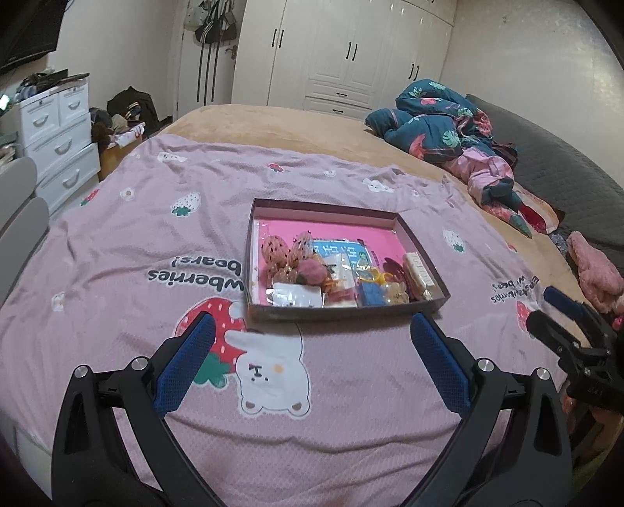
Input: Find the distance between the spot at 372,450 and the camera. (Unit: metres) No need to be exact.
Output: Approx. 0.18 metres.
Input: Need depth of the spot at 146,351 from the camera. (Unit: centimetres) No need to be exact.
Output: Approx. 20 centimetres.
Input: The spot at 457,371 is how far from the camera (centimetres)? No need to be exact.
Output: Approx. 6 centimetres.
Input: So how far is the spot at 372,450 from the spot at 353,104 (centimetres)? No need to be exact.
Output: Approx. 287 centimetres.
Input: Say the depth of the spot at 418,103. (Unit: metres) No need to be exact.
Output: Approx. 1.13 metres.
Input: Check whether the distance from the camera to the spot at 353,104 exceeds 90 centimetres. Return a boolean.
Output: True
